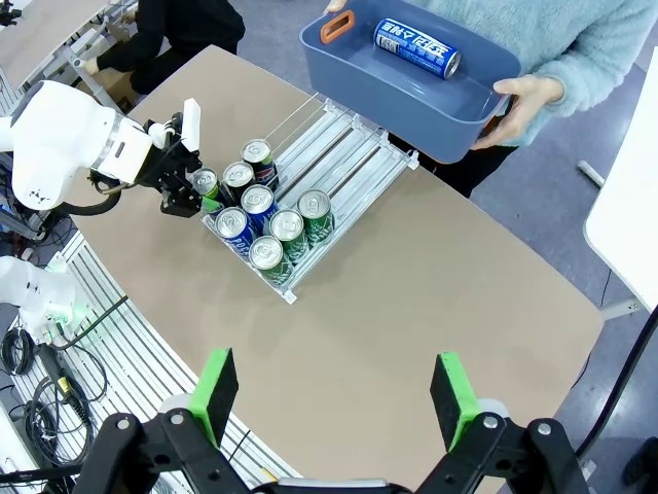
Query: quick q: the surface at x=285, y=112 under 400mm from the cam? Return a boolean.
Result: false
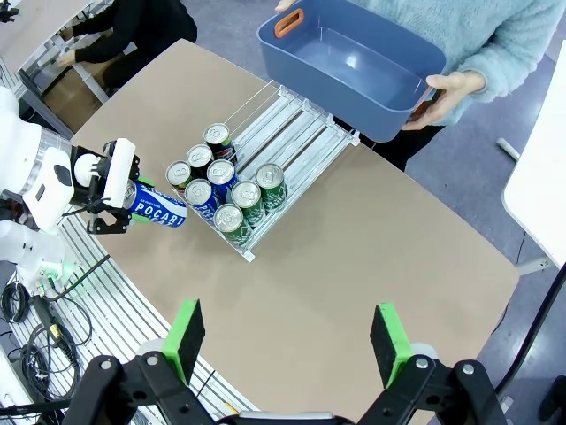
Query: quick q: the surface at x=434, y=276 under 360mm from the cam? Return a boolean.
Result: false
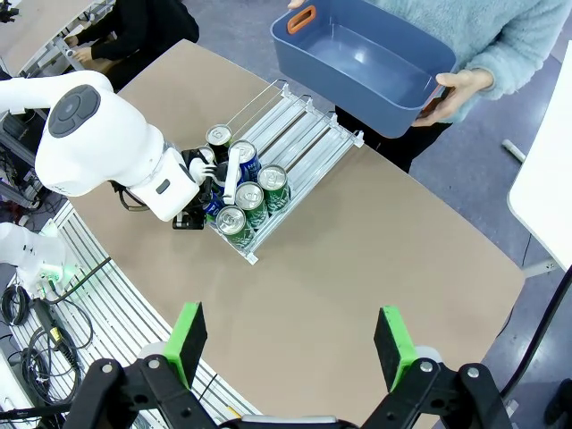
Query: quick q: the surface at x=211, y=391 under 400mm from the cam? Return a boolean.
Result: false
